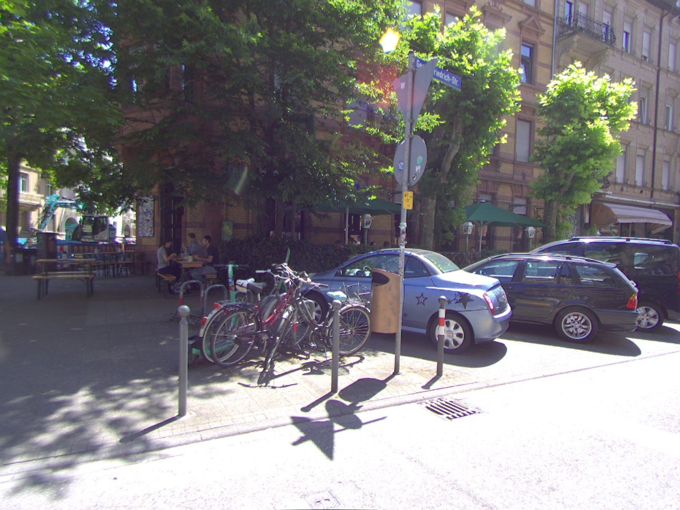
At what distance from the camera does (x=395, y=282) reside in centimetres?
491

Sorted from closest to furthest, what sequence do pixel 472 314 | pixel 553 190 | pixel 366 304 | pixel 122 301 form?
pixel 366 304 < pixel 472 314 < pixel 122 301 < pixel 553 190

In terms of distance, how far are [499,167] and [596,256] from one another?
12449 mm

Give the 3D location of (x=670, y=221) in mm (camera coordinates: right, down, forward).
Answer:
(19906, -1942, 25734)

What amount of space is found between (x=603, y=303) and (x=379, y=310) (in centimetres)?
436

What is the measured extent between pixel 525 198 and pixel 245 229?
1460 centimetres

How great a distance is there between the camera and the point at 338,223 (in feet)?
51.6

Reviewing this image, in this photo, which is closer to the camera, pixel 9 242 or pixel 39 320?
pixel 39 320

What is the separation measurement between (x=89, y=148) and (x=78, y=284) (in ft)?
13.8

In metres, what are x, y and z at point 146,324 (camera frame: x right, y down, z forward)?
(-3.04, 1.06, 6.51)

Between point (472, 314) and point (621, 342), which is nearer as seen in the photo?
point (472, 314)

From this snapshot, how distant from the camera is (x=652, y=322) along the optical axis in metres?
8.73

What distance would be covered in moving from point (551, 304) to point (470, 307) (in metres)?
2.37

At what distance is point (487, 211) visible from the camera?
15.7 metres

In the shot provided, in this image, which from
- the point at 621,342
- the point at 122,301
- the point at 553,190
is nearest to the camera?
the point at 621,342

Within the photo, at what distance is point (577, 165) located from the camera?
1480 centimetres

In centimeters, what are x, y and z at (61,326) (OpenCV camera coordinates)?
(-421, 103, 624)

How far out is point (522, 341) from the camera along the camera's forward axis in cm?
693

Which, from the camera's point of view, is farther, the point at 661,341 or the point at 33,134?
the point at 33,134

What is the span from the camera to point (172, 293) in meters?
9.79

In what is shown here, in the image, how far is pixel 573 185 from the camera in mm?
15737

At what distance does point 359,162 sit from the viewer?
29.6 feet

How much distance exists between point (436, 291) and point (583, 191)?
11.8m
